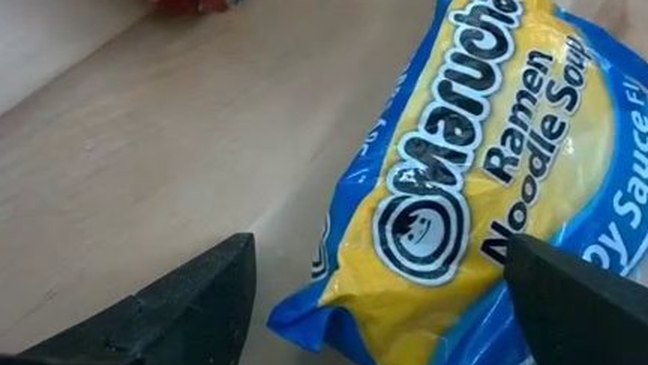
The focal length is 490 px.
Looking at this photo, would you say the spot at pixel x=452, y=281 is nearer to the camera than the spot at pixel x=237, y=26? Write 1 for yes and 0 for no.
1
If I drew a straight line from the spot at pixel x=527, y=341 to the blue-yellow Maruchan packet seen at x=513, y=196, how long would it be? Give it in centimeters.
2.9 centimetres
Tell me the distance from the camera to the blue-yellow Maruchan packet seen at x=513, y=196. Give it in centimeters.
9.9 centimetres
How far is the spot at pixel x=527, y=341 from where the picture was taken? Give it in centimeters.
9.6 centimetres
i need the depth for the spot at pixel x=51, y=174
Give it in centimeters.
9.4 centimetres
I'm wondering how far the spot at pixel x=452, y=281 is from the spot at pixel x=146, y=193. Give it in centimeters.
6.4 centimetres
